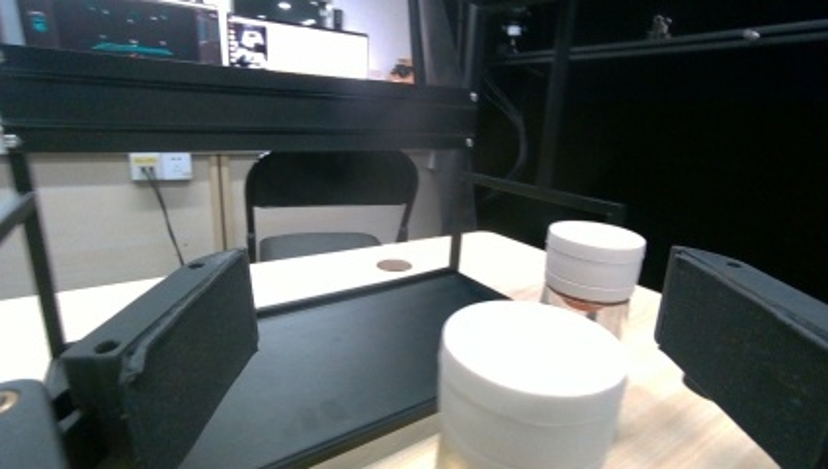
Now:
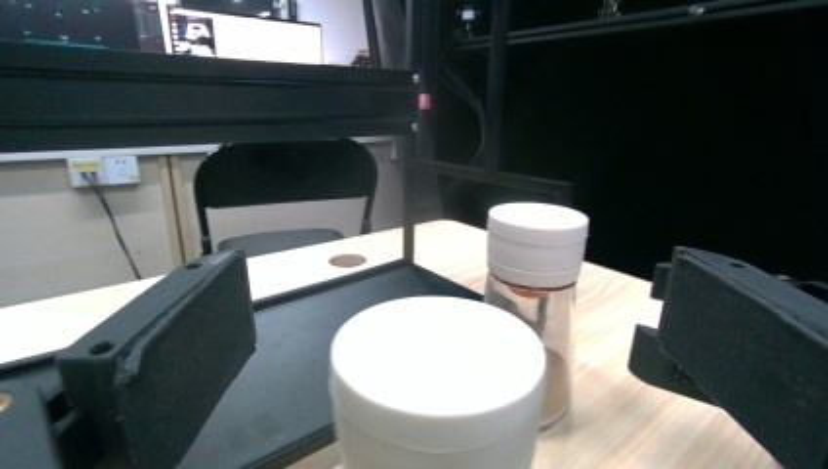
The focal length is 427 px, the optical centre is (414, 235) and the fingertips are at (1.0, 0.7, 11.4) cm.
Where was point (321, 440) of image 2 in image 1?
[386, 427]
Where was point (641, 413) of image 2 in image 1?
[686, 430]
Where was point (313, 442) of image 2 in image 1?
[378, 428]
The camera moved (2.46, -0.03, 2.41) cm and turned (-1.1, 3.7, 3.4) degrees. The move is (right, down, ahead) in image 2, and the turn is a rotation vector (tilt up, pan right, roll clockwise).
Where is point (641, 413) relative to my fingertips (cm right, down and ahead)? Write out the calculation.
Same point in image 1: (686, 430)
Lens distortion: small, but the shift is too small to rely on once the turn is undone
Depth by eye ≈ 26.8 cm
Right of the camera ≈ 14.4 cm
Down from the camera ≈ 11.3 cm
Offset = (right, down, depth) - fingertips = (14.4, 11.3, 26.8) - (1.0, 0.7, 11.4) = (13.4, 10.6, 15.4) cm
Between the fingers? no
